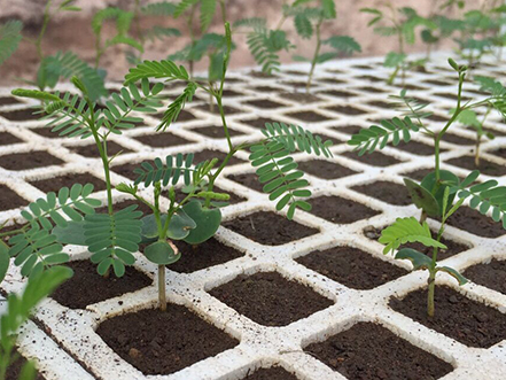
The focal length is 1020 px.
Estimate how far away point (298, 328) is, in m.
0.38
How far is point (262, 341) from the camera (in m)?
0.37
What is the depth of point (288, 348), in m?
0.37
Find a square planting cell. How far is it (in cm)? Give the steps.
Position in the image: (380, 361)
Endpoints: (311, 343), (448, 373)
Size in pixels = sqrt((448 - 311)**2 + (373 - 343)**2) = 140 px
Actual size ~ 5.0 cm
Distance from the camera = focal length * actual size / size in pixels = 1020 * 5.0 / 140 = 36.4 cm
